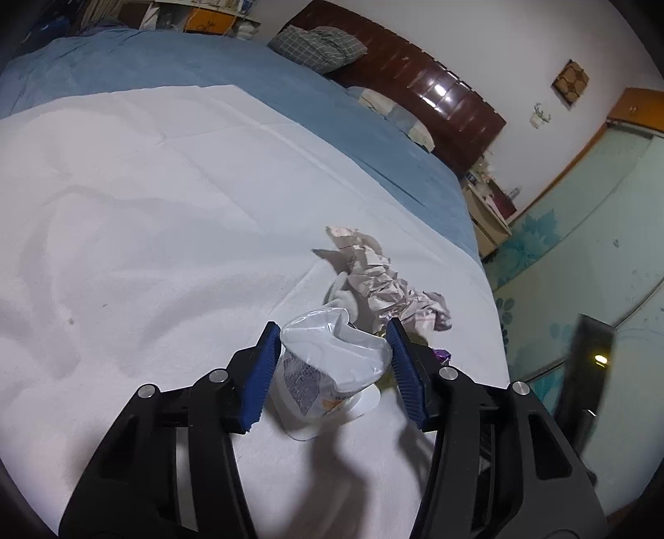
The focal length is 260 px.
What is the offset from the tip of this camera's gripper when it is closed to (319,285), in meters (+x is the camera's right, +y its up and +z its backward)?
(-0.010, 0.019, -0.077)

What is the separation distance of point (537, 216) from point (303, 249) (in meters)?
1.840

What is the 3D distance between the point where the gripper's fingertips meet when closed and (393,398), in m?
0.086

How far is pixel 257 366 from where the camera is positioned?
0.085 meters

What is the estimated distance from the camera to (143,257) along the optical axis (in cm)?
12.8

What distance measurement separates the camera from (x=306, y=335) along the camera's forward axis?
115 mm

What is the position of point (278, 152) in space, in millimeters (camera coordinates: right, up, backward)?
(-76, 162, -333)

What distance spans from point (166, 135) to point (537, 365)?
1.336 meters

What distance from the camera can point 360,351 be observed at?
111mm

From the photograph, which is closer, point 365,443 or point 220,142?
point 365,443

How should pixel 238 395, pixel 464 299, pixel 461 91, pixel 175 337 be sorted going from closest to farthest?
pixel 238 395 < pixel 175 337 < pixel 464 299 < pixel 461 91

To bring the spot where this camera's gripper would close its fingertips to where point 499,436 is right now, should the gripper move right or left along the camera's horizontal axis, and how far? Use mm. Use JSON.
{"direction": "right", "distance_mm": 51}

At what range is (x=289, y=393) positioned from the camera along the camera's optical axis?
0.119m

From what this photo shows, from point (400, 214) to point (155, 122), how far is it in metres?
0.412

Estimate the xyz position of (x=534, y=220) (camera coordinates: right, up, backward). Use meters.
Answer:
(1.398, 0.315, -1.328)

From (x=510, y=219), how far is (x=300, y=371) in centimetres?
194.9

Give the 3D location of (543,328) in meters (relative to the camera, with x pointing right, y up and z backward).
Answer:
(0.979, -0.290, -0.849)

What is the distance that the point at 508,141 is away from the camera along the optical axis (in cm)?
130.1

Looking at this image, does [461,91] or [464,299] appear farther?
[461,91]

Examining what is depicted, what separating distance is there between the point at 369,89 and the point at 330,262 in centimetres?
149.3

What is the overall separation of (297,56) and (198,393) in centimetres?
161.3

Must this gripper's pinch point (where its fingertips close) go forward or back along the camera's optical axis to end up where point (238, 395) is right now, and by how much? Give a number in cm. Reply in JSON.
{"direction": "back", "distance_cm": 6.1}

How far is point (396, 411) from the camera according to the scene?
15.9 centimetres

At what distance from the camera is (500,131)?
4.167 feet

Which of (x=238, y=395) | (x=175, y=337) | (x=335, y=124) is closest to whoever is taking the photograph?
(x=238, y=395)

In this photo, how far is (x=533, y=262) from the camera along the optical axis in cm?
116.1

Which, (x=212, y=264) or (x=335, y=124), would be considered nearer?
(x=212, y=264)
